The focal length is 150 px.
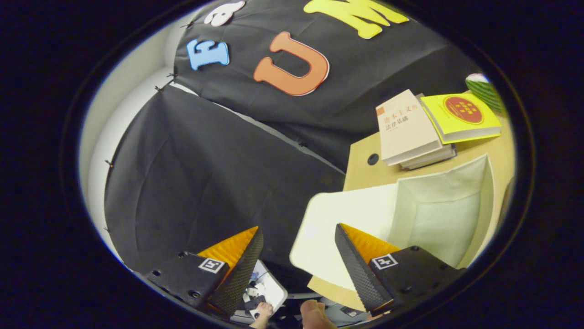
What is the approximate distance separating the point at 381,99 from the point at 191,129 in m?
0.97

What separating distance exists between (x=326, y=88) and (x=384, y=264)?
68.2 centimetres

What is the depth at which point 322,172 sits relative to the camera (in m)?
0.90

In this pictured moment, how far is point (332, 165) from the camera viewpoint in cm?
96.8

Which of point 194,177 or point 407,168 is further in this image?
point 194,177

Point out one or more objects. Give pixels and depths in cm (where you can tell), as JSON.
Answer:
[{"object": "pale book", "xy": [404, 130], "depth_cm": 32.1}, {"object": "bench", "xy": [360, 171], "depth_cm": 57.7}, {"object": "yellow book", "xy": [461, 116]}]

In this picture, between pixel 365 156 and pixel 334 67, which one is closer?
pixel 334 67

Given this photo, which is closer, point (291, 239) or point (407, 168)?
point (407, 168)

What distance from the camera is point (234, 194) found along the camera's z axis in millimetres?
720

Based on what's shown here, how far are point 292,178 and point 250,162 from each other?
0.25m

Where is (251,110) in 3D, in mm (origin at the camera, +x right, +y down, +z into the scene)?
(-268, -409, 802)

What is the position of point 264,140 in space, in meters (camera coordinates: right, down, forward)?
(-0.180, -0.198, 0.823)

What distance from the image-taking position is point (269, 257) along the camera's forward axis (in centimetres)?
73.1

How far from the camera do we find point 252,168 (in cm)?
77.5

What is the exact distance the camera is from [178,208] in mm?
570

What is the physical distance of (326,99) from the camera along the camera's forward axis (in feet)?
1.97

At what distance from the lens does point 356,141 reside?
2.476ft

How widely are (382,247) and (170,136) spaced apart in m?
0.99
